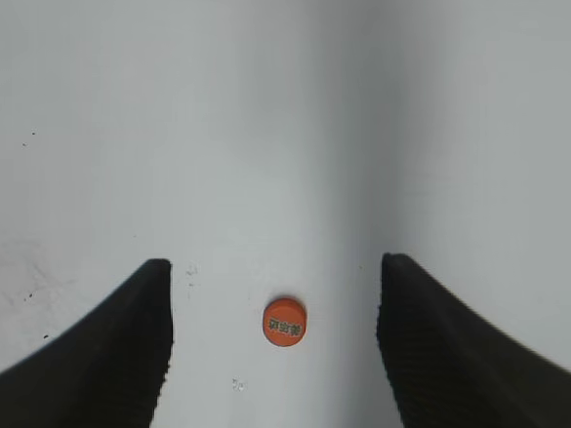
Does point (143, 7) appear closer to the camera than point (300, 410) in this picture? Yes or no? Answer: Yes
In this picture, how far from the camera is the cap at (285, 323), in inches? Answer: 12.2 inches
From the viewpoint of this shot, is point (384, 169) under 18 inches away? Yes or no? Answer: Yes
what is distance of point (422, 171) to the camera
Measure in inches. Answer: 11.8 inches
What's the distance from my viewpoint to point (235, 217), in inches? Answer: 12.3 inches
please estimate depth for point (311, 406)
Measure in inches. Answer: 13.2 inches
